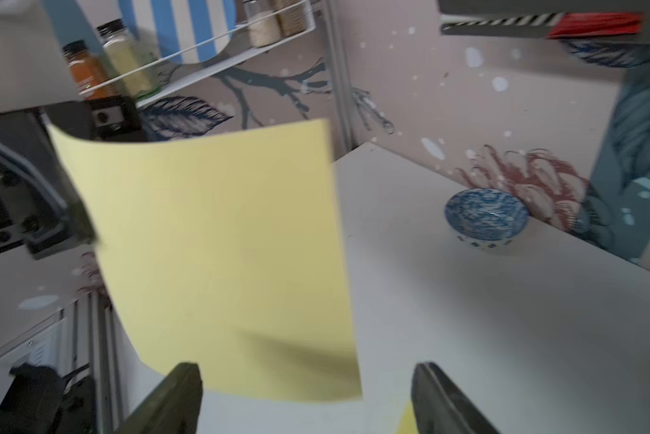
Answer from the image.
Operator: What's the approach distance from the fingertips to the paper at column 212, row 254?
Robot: 0.5 in
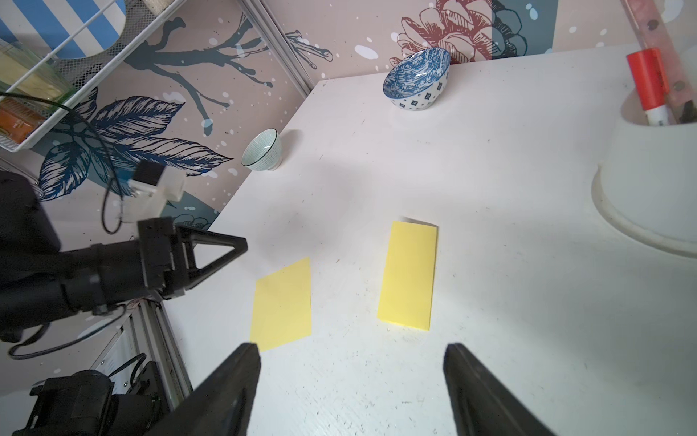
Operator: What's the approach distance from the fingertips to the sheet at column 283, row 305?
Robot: 8.9 in
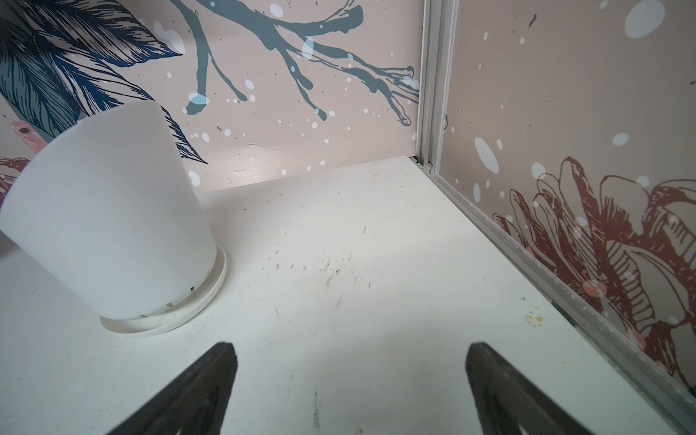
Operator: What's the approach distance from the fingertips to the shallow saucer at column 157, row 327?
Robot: 3.7 in
